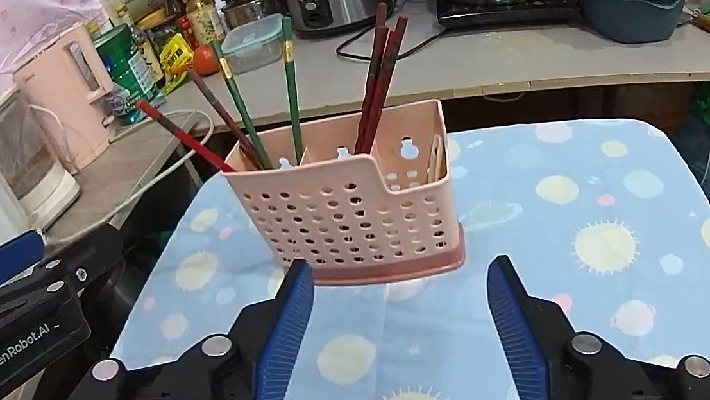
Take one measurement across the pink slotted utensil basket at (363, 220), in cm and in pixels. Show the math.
Real size: about 15.9 cm
Opposite edges: (329, 118), (358, 284)
Size in the image = sqrt((358 - 329)^2 + (284 - 118)^2) = 169 px
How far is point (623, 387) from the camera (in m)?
0.06
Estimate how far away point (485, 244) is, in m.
0.38
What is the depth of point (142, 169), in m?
0.52
